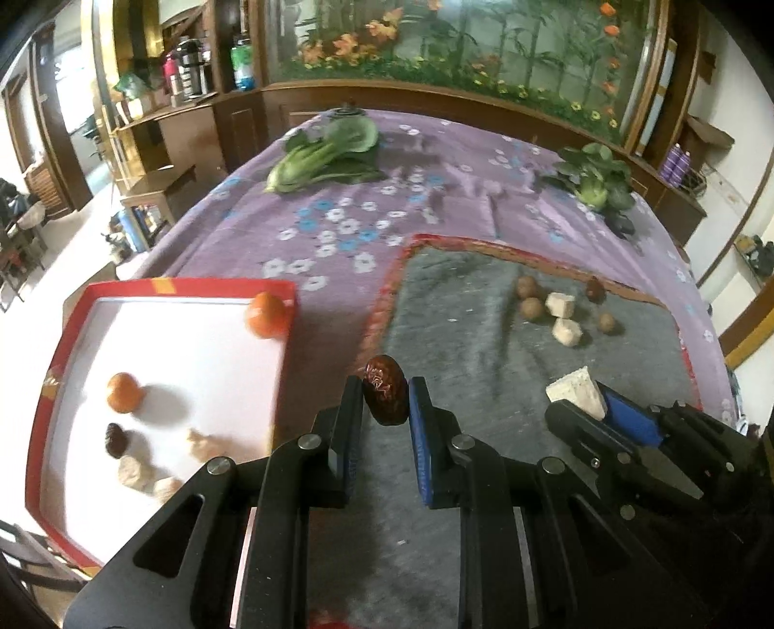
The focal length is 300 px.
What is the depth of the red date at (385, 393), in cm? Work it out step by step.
Physical size ≈ 3.0 cm
Edge pixels: (382, 354), (389, 426)
Size in pixels = √((389 − 382)² + (426 − 354)²) = 72 px
Distance = focal length × physical size ÷ size in pixels = 300 × 3.0 ÷ 72 = 12.5 cm
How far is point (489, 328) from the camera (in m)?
0.242
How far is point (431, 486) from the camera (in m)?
0.067
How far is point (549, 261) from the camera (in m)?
0.298
